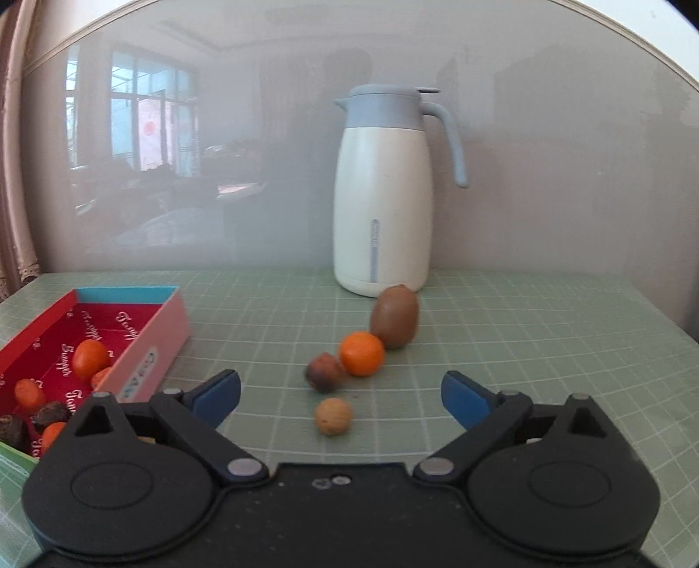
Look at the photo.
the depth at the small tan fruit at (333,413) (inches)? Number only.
8.3
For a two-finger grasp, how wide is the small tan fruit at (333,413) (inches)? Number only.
1.0
